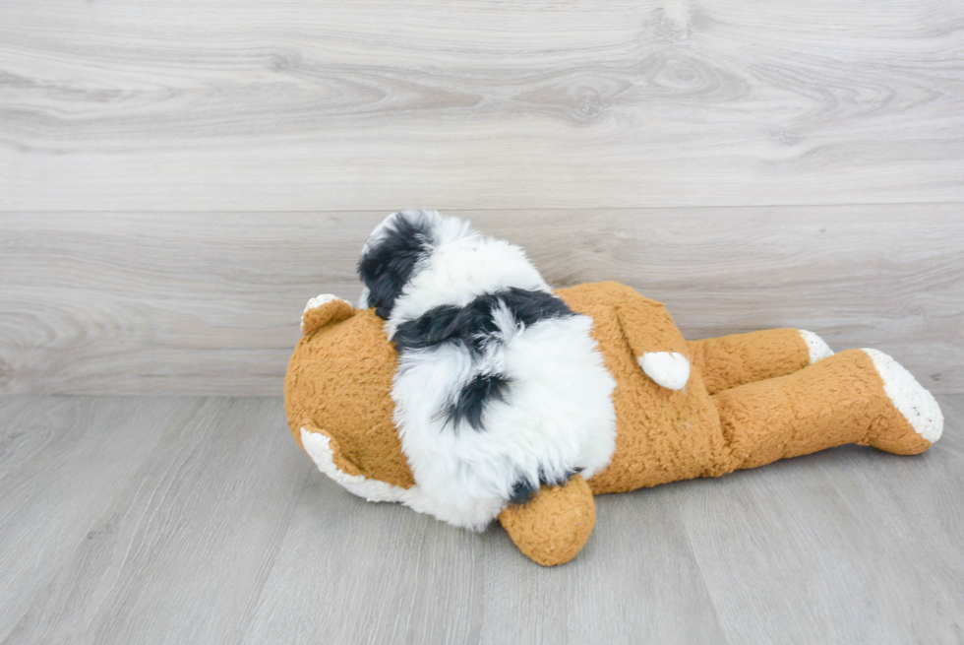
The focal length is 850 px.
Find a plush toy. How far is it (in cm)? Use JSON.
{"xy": [556, 388], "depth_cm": 62.5}
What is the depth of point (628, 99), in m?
0.740
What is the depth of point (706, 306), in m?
0.802
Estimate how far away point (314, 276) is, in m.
0.800
